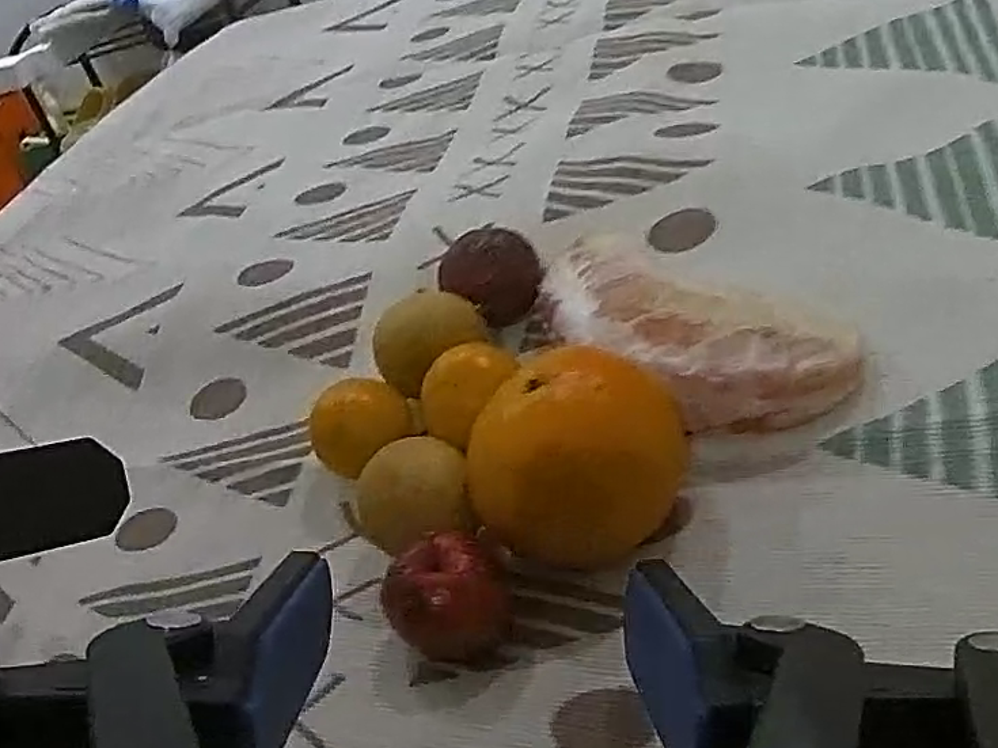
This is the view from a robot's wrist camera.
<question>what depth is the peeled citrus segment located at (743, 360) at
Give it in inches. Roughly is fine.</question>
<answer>It's roughly 8 in from the lens.</answer>
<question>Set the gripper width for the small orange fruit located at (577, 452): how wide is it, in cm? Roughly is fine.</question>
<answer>Roughly 4 cm.</answer>
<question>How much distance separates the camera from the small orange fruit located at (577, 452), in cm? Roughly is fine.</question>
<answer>18 cm, roughly.</answer>
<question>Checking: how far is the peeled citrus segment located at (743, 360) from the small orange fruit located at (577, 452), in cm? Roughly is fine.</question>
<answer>Close to 4 cm.</answer>
